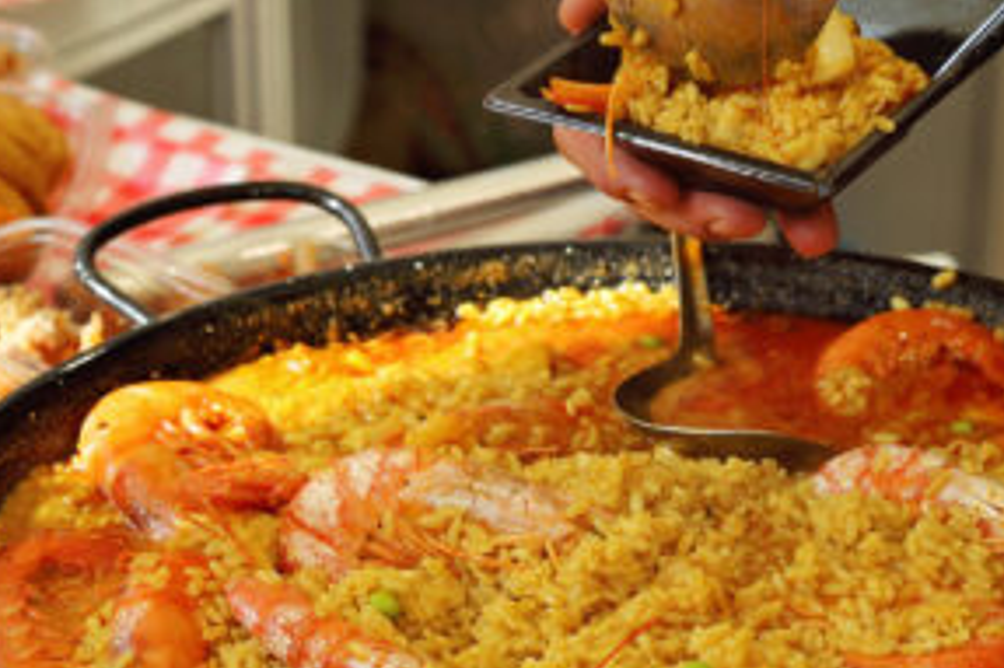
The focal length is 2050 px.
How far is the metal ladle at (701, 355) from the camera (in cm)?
184.9
